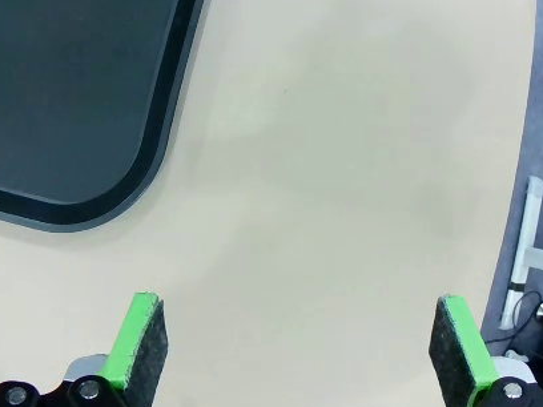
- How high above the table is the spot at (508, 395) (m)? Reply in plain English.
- The spot at (508, 395) is 0.212 m above the table.
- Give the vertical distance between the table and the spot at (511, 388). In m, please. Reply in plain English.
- The spot at (511, 388) is 0.211 m above the table.
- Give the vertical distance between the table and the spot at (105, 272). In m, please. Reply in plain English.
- Measured up from the table, the spot at (105, 272) is at 0.000 m.
